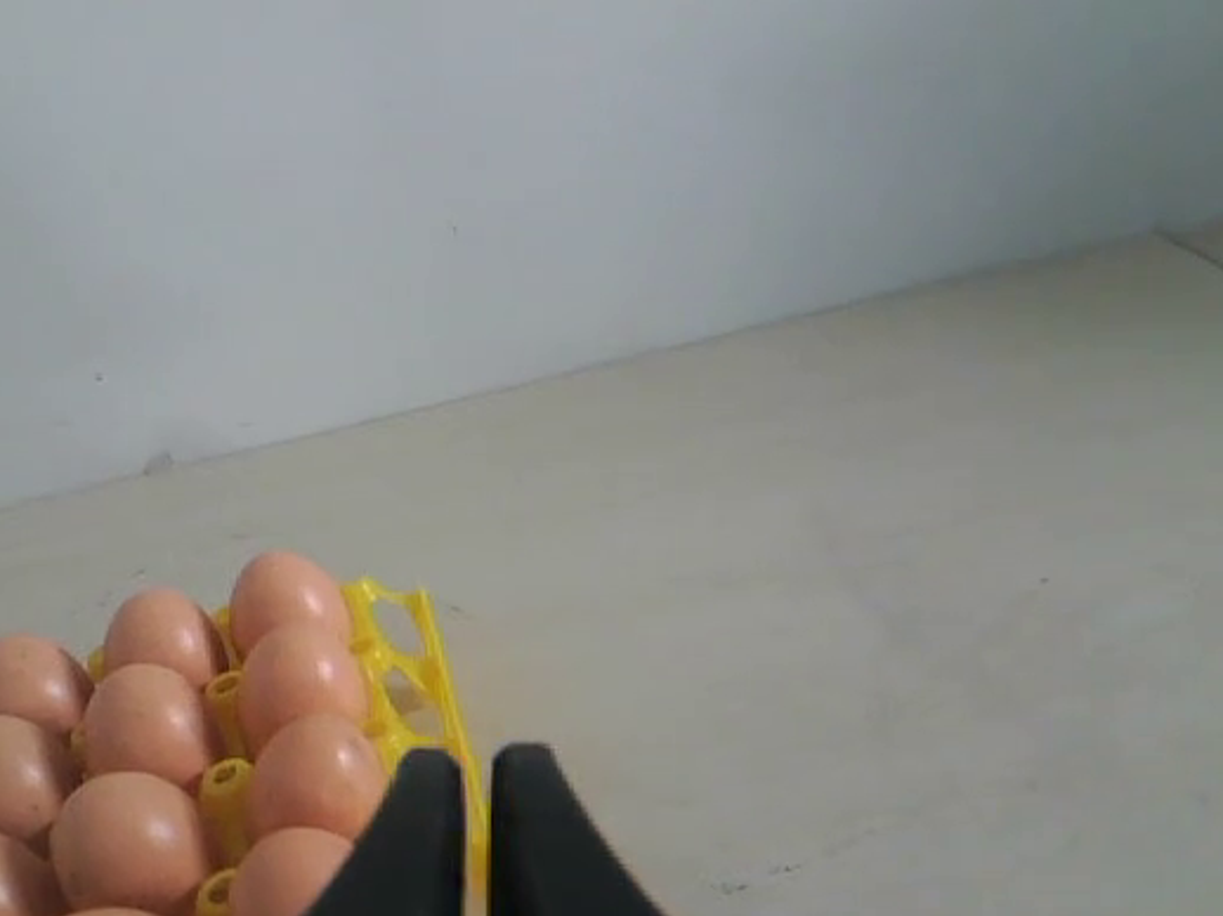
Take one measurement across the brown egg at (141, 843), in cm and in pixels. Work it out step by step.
Physical span ≈ 4.4 cm
Edges: (50, 837), (205, 848)
Apparent span = sqrt((205 - 50)^2 + (848 - 837)^2) = 155 px
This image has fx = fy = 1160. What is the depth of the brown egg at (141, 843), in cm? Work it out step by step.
Distance = focal length * physical span / apparent span = 1160 * 4.4 / 155 = 32.9 cm
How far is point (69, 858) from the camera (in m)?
0.332
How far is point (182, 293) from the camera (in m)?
0.642
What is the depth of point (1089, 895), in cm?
31.3
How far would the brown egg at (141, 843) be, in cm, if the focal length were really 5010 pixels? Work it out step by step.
Distance = focal length * physical span / apparent span = 5010 * 4.4 / 155 = 142.2 cm
